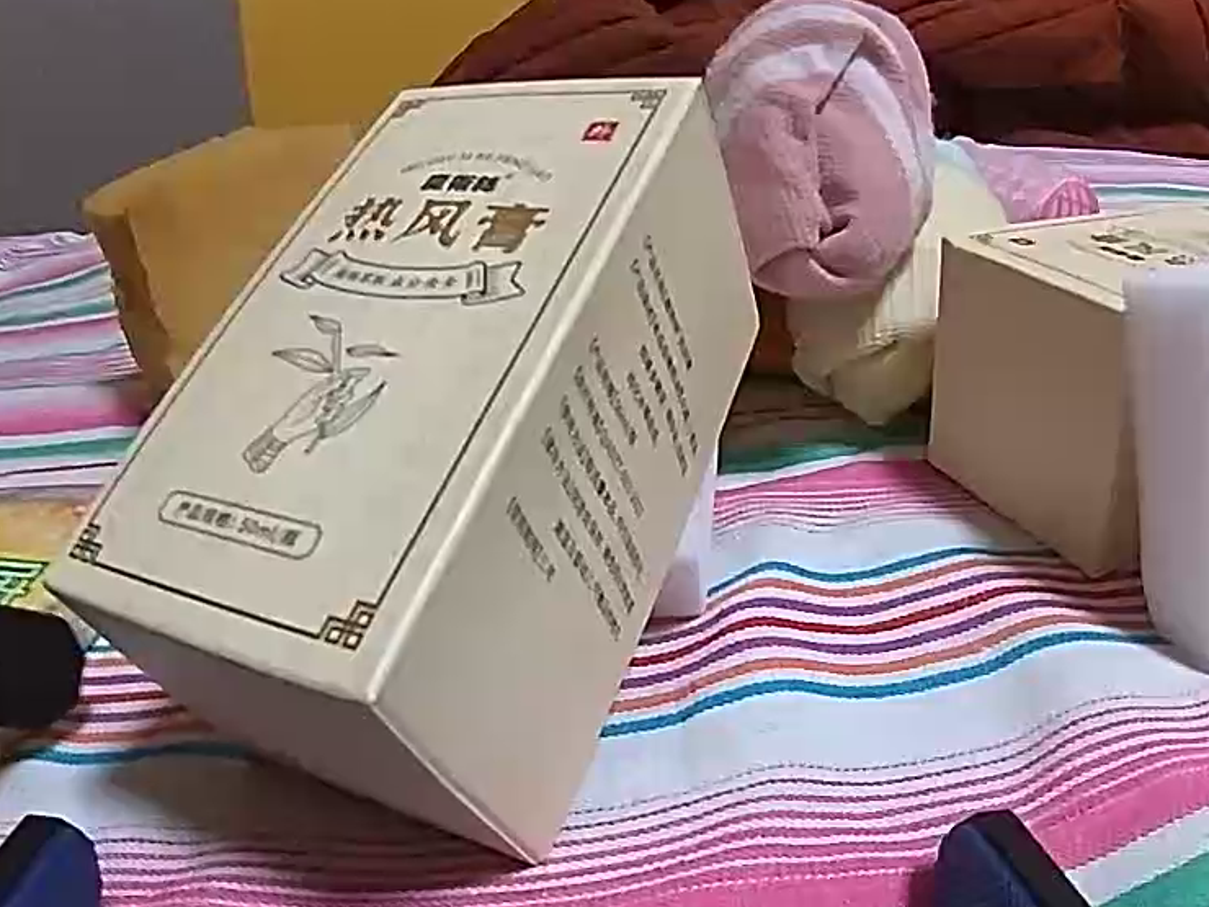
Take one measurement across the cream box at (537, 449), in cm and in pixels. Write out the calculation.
Physical span ≈ 7.3 cm
Edge pixels: (246, 285), (696, 539)
Span in pixels = √((696 - 246)² + (539 - 285)²) = 517 px
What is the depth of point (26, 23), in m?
1.026
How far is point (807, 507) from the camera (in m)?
0.189
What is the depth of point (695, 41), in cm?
44.8
